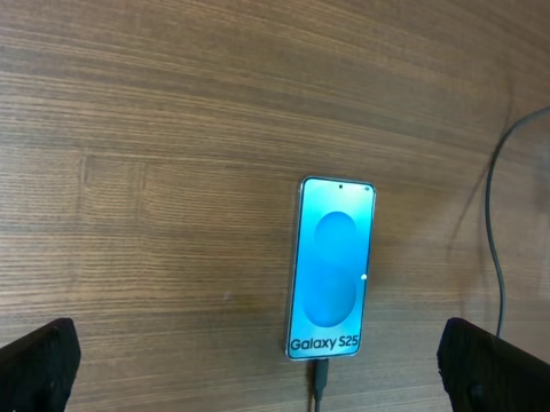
Please estimate how far the phone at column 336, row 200 lies ahead of the gripper tips along its pointing axis. No need to be exact. Spell it out.
twenty centimetres
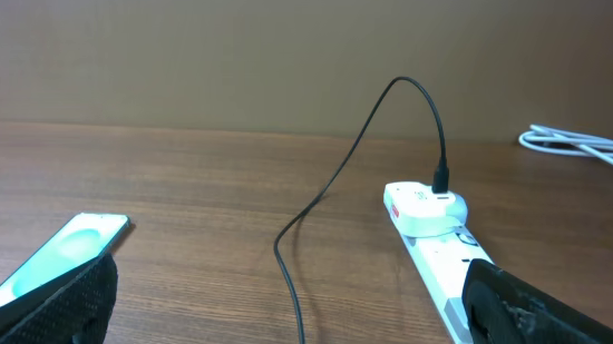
Please estimate how far the phone lies ahead of the gripper tips along its pointing axis. No need to be exact. Spell it out.
twenty-three centimetres
